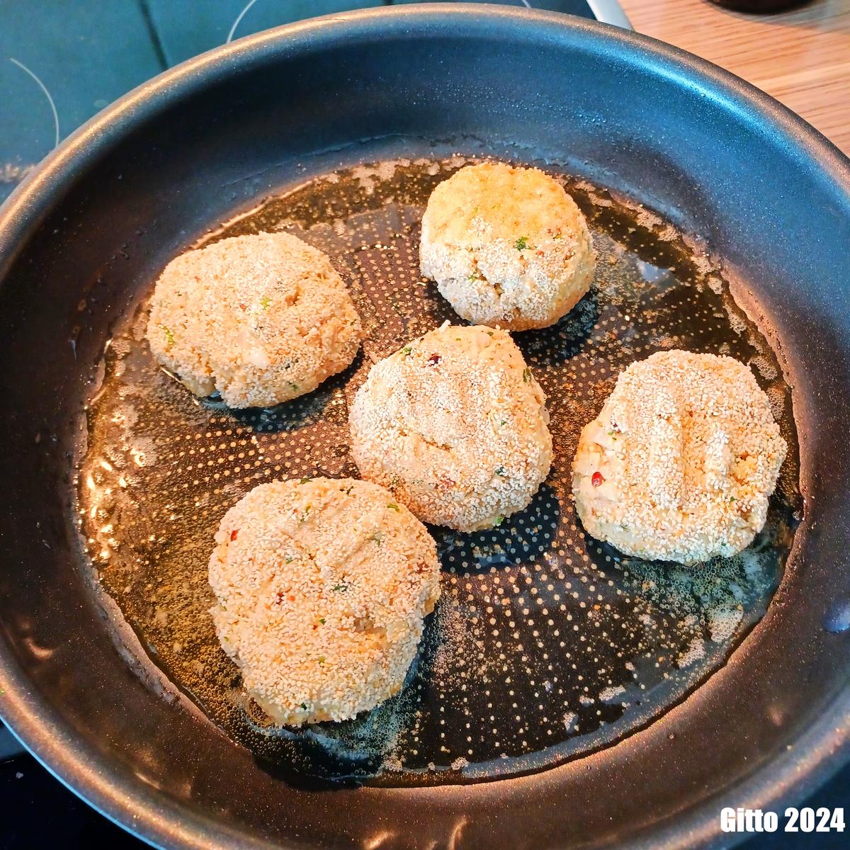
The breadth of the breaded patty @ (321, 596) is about 7 cm.
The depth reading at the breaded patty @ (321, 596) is 32 cm.
